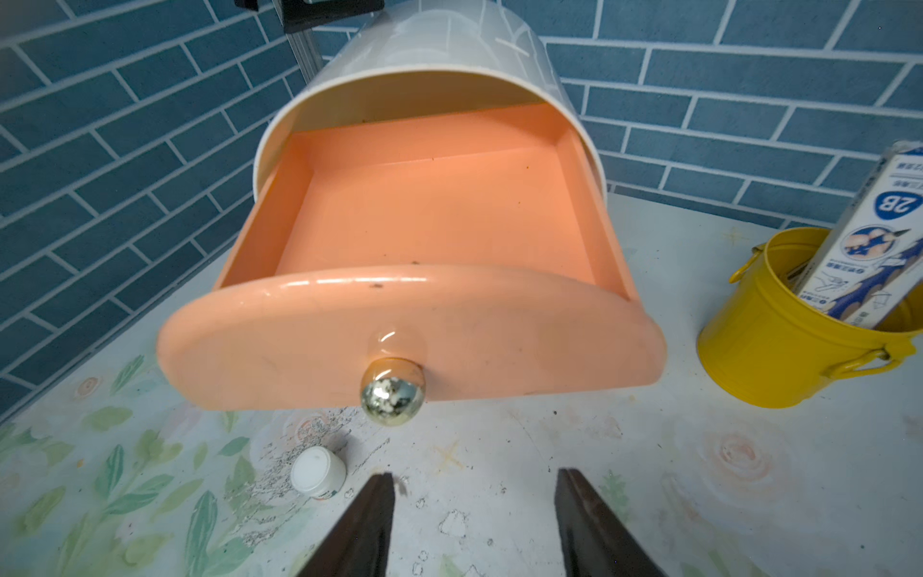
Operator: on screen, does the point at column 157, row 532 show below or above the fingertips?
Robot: Below.
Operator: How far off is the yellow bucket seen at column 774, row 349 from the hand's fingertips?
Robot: Around 11.2 in.
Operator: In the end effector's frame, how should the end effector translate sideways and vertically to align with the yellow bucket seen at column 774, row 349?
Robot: Right by 9.3 in; down by 2.2 in.
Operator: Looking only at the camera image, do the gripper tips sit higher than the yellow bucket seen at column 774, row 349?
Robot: No.
